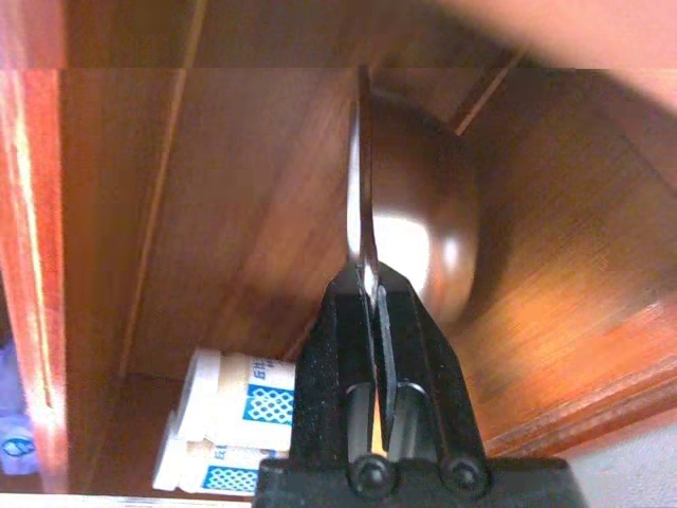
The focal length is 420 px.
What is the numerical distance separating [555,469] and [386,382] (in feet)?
0.093

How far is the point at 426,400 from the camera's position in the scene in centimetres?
6.8

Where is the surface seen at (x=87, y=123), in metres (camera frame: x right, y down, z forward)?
(-0.056, -0.030, 0.094)

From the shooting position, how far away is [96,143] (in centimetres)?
10.3

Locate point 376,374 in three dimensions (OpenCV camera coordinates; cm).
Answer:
(0.8, 2.1, 7.4)

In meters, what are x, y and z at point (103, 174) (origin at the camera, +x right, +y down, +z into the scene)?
(-0.065, -0.022, 0.116)

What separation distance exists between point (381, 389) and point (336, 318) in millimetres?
17

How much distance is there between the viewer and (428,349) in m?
0.077

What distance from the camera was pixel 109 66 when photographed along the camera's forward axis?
0.316 ft

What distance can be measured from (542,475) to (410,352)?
0.088ft

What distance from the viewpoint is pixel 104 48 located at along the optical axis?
90mm

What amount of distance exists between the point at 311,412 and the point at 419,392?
0.018 m

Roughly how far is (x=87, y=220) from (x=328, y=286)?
0.072 m

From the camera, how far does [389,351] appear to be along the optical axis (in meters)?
0.076

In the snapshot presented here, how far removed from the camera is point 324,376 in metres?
0.073

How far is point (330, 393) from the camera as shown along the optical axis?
69mm

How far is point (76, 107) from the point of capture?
0.281 feet
